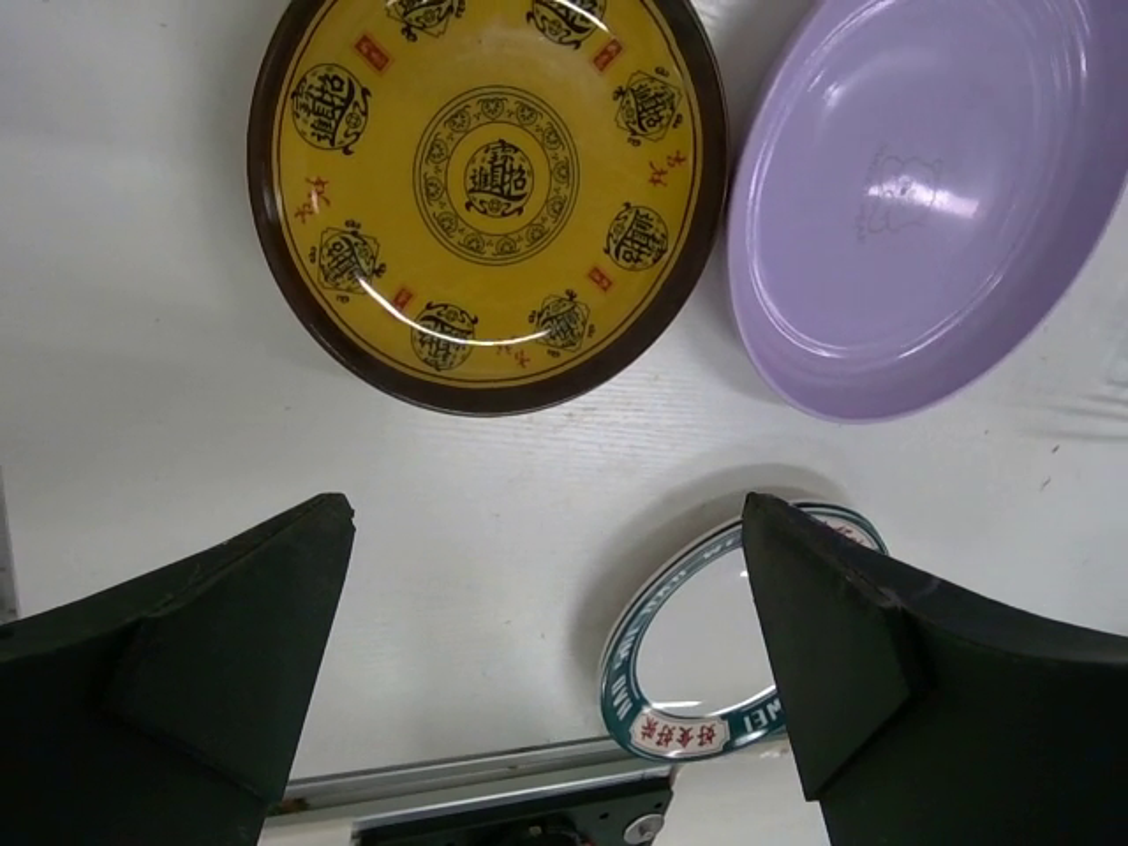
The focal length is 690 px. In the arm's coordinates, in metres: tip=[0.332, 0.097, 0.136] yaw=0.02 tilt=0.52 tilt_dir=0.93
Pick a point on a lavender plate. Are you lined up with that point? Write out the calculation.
Lavender plate: at (935, 168)
Spot straight below the gripper: (453, 349)
Gap right in the picture ≈ 0.211 m
Gap up in the picture ≈ 0.047 m
Picture right, in the arm's axes = (cos(yaw), sin(yaw)) = (cos(0.02), sin(0.02)) = (1.000, 0.020)
Picture up, in the arm's axes = (-sin(yaw), cos(yaw)) = (-0.020, 1.000)
Move = gap right * picture right + gap up * picture up = 0.211 * (1.000, 0.020) + 0.047 * (-0.020, 1.000) = (0.210, 0.051) m
New position = tip + move = (0.332, 0.097) + (0.210, 0.051) = (0.542, 0.148) m
Length of the move = sqrt(0.210^2 + 0.051^2) = 0.216 m
Lined up (within 0.02 m)? 0.216 >= 0.02, so no
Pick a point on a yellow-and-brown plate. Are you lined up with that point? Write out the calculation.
Yellow-and-brown plate: at (487, 177)
Spot straight below the gripper: (453, 349)
Gap right in the picture ≈ 0.016 m
Gap up in the picture ≈ 0.055 m
Picture right, in the arm's axes = (cos(yaw), sin(yaw)) = (cos(0.02), sin(0.02)) = (1.000, 0.020)
Picture up, in the arm's axes = (-sin(yaw), cos(yaw)) = (-0.020, 1.000)
Move = gap right * picture right + gap up * picture up = 0.016 * (1.000, 0.020) + 0.055 * (-0.020, 1.000) = (0.015, 0.055) m
New position = tip + move = (0.332, 0.097) + (0.015, 0.055) = (0.347, 0.152) m
Length of the move = sqrt(0.015^2 + 0.055^2) = 0.057 m
Lined up (within 0.02 m)? 0.057 >= 0.02, so no
